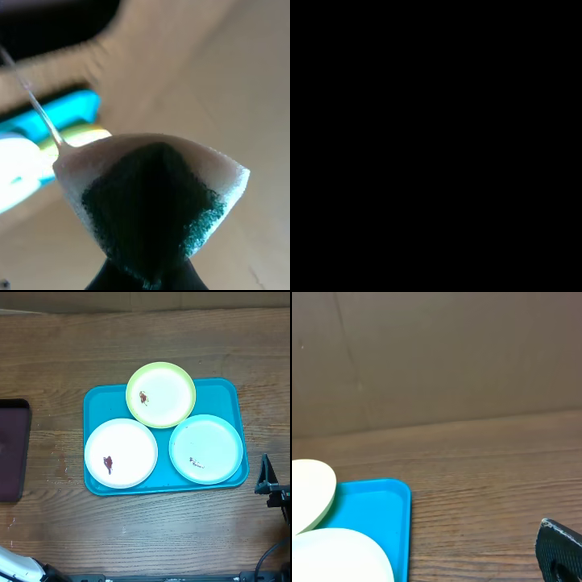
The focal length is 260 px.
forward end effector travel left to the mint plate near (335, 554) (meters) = 0.15
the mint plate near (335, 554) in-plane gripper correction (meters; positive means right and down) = (-0.09, 0.18)
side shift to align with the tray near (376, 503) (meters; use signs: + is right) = -0.05
